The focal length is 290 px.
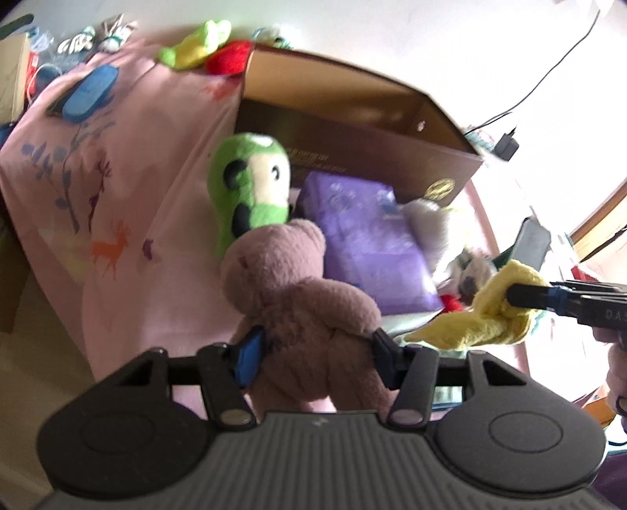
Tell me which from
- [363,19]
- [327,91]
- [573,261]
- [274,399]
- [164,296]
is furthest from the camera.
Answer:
[573,261]

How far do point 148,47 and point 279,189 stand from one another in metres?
0.594

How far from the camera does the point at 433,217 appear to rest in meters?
0.260

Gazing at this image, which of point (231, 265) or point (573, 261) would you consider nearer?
point (231, 265)

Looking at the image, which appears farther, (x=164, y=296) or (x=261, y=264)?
(x=164, y=296)

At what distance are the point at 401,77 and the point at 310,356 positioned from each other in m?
0.755

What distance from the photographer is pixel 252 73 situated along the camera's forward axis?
36.3 centimetres

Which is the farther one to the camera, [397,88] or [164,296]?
[397,88]

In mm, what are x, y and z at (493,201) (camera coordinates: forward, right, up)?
(504, 340, 117)

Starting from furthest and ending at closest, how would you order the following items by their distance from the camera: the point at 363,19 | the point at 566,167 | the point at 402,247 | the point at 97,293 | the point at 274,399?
1. the point at 566,167
2. the point at 363,19
3. the point at 97,293
4. the point at 402,247
5. the point at 274,399

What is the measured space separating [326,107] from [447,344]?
40.5cm

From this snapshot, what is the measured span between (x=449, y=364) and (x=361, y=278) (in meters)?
0.128

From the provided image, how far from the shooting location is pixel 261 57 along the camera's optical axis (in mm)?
343

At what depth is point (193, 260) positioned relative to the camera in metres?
0.239

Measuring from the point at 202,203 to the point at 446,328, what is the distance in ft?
0.829

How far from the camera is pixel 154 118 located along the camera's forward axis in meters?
0.337

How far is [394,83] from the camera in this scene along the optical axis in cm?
40.9

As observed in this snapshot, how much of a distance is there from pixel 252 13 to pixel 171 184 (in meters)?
0.508

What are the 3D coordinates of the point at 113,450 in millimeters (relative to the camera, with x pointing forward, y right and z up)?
(40, -45, -41)

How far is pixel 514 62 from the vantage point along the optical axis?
542 mm

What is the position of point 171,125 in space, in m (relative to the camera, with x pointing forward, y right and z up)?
(0.343, -0.216, 0.191)

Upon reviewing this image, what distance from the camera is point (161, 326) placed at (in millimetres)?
199

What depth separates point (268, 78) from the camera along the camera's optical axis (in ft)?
1.229
